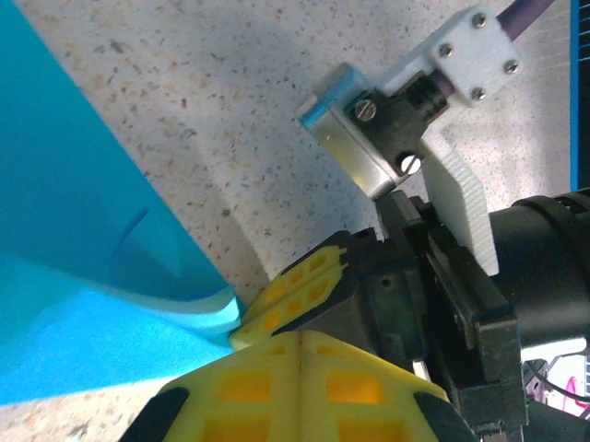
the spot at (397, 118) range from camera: 10 centimetres
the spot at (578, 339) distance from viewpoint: 12 centimetres
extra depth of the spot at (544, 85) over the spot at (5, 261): 31 centimetres
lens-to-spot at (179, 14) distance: 14 centimetres
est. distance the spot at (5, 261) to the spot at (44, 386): 4 centimetres
